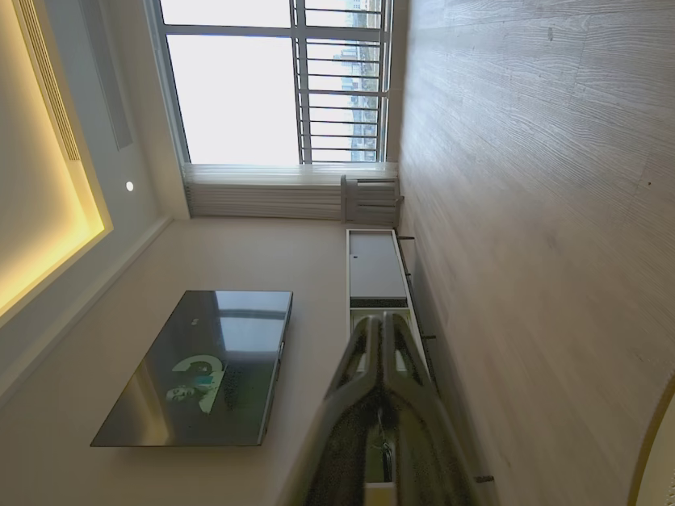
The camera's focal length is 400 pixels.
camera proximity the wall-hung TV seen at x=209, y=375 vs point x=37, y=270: the wall-hung TV seen at x=209, y=375
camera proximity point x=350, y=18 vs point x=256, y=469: point x=256, y=469
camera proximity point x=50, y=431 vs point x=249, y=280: point x=50, y=431
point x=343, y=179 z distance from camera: 360cm
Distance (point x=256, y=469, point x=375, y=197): 248cm
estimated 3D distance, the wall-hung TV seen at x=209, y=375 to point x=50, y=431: 74cm
